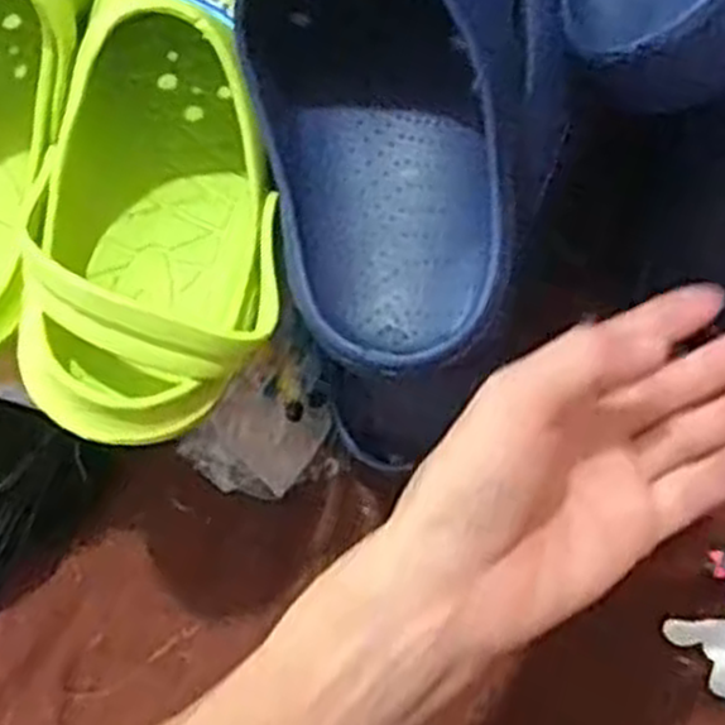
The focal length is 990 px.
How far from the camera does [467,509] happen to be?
0.30m

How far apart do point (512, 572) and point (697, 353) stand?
0.363 feet

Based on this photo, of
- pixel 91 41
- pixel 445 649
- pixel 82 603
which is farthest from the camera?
pixel 82 603

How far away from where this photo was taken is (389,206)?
1.321ft

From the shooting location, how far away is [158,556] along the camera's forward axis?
54.5cm

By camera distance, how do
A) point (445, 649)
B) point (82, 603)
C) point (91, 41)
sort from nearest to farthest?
1. point (445, 649)
2. point (91, 41)
3. point (82, 603)

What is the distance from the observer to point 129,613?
0.54m

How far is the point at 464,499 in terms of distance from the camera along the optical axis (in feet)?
1.00

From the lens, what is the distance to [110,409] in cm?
38.6

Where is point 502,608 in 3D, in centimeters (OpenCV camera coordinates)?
(4.2, 7.2, 31.5)

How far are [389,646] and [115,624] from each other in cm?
25.9

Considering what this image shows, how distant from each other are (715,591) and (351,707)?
0.856 ft

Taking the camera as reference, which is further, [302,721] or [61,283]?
[61,283]

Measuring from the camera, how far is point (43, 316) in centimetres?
39.1

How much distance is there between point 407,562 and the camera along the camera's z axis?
31.0 centimetres

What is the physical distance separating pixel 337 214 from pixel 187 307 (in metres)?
0.08

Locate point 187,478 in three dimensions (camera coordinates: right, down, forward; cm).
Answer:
(-9.4, 5.9, 54.7)

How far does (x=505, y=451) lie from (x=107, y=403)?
0.529ft

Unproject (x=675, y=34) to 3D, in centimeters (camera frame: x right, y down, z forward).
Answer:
(11.7, -12.3, 36.0)

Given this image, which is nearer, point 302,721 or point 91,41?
point 302,721

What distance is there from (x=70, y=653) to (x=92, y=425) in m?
0.19

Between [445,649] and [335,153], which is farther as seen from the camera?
[335,153]

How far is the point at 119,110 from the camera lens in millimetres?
457
